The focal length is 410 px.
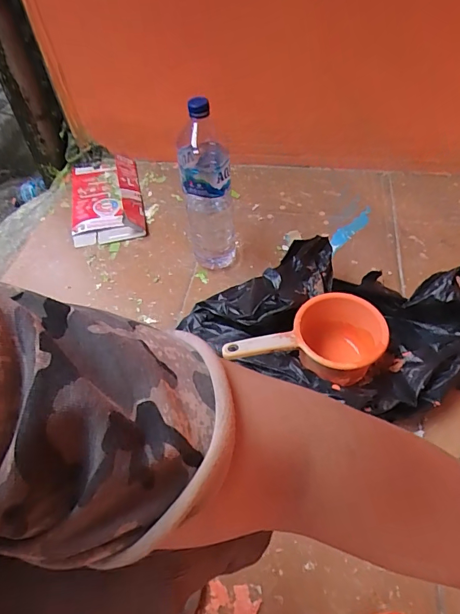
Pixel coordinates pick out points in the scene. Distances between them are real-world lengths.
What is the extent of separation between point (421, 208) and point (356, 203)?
14.8 cm

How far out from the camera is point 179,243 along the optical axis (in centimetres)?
88.4

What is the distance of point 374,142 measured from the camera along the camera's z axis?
1.074m

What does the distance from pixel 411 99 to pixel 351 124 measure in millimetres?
145

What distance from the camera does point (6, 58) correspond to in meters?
0.953

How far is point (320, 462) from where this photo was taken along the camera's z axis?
0.573ft

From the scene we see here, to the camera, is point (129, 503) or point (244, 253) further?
point (244, 253)

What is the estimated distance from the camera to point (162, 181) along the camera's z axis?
106.8 centimetres

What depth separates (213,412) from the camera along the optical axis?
163mm

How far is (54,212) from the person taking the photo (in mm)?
1012

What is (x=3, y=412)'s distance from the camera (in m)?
0.126

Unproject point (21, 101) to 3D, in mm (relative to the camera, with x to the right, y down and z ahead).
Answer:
(-517, -509, 1013)

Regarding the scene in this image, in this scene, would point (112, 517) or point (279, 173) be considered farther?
point (279, 173)

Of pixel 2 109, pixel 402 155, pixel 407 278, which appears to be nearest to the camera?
pixel 407 278

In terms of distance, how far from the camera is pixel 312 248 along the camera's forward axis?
2.267 feet

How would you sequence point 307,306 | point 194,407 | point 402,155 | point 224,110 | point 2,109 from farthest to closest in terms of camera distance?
point 2,109
point 402,155
point 224,110
point 307,306
point 194,407

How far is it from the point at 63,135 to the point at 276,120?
0.626 meters

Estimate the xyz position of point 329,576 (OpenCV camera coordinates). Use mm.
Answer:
(118, 318, 482)

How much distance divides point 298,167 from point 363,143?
188 mm

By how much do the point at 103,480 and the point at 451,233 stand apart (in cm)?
92.9

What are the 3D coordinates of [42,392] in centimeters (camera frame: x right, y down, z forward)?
(-5.8, 2.6, 12.6)

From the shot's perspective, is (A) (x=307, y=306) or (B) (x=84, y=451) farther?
(A) (x=307, y=306)
